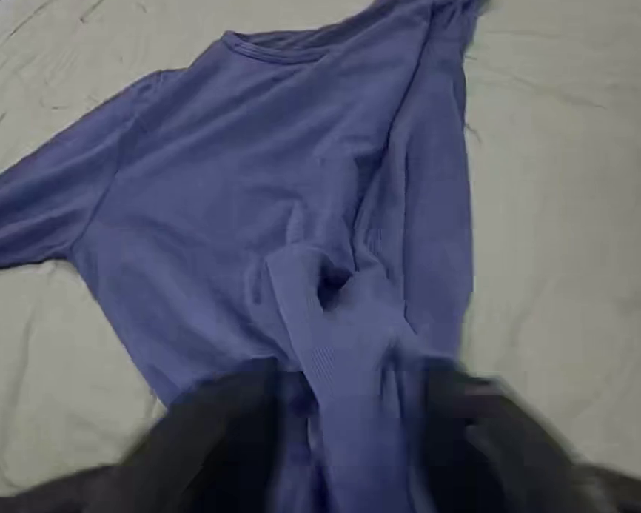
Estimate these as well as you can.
The spot at (517, 15) — depth? (Unit: mm)
Answer: 332 millimeters
which is nearer, the spot at (286, 164) or the spot at (554, 326)
Answer: The spot at (554, 326)
Which is at a greater distance from the camera, the spot at (268, 23) or the spot at (178, 380)?
Answer: The spot at (268, 23)
How far is the spot at (404, 241) from where the picture was taken? (Unit: mm)
Answer: 228 millimeters
how about the spot at (50, 412), is it farther than 300 millimeters from the camera
Yes or no?
Answer: No
